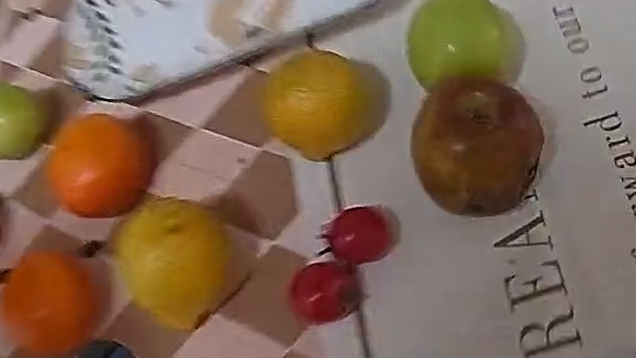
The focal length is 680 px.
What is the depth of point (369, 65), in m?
0.40
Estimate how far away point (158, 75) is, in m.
0.43
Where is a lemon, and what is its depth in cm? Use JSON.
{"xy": [177, 261], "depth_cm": 31.6}
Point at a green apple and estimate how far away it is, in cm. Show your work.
Location: (457, 34)
Endpoints: (407, 43), (515, 31)
Apparent span = sqrt((515 - 407)**2 + (43 - 31)**2) = 109 px
True span ~ 5.6 cm
Depth = focal length * true span / apparent span = 680 * 5.6 / 109 = 34.9 cm
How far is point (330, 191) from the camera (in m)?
0.37
